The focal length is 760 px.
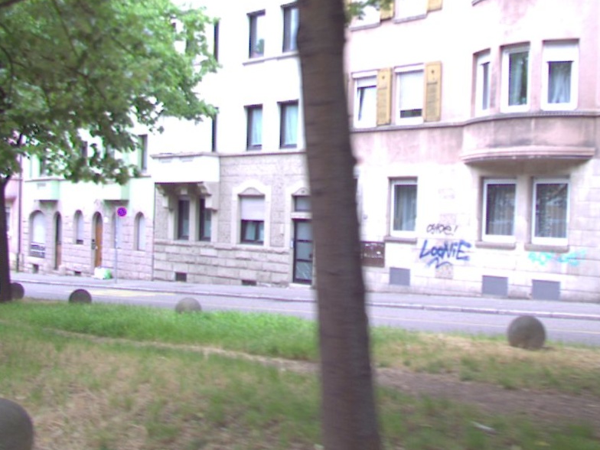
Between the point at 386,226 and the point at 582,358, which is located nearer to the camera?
the point at 582,358

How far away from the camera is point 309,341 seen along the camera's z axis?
30.1ft

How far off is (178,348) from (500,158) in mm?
11823

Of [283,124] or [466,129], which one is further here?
[283,124]

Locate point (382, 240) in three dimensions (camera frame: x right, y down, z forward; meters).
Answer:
(2.49, 0.46, 22.80)

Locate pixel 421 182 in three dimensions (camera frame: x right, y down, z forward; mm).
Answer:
(3514, -1198, 21820)

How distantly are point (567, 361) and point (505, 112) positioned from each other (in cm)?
1240

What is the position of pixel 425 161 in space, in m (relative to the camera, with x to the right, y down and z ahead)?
(3.60, -1.77, 21.68)

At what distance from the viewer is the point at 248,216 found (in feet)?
90.0

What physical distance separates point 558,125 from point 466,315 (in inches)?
202

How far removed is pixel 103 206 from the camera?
3468 cm

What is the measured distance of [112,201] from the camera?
33166 millimetres

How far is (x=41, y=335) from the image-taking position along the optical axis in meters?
11.0

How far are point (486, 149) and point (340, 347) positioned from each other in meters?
12.2

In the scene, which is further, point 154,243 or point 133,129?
point 154,243

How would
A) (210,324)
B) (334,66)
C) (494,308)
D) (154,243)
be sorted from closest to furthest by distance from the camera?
(334,66), (210,324), (494,308), (154,243)

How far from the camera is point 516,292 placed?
1956 cm

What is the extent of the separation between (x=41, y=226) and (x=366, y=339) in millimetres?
33595

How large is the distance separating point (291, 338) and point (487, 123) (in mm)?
11822

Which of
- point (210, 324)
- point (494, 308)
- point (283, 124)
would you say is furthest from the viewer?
point (283, 124)

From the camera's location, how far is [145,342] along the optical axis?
10694 millimetres

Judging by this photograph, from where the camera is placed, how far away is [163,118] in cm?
1597

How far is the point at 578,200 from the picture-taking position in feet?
77.3
